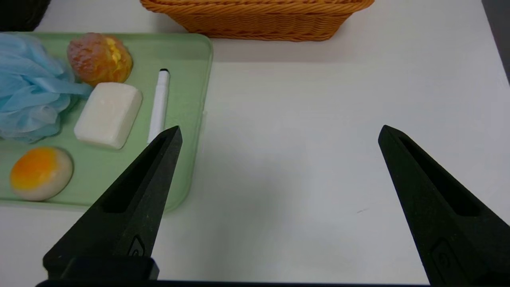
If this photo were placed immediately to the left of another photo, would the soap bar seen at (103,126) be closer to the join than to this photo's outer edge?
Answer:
no
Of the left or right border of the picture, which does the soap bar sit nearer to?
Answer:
left
